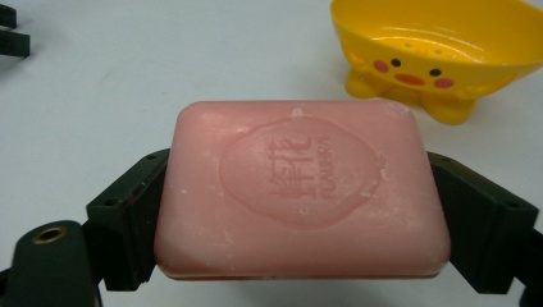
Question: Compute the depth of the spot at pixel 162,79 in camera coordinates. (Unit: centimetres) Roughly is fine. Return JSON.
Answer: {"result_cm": 25}

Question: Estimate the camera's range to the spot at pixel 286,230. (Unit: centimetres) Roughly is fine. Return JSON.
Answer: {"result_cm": 7}

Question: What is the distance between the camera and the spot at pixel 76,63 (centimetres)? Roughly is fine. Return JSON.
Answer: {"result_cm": 28}

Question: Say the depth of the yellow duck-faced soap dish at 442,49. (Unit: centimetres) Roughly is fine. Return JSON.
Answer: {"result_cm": 19}

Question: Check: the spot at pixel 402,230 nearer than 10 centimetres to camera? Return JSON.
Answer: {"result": true}

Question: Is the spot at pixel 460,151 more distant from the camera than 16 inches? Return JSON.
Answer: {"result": false}

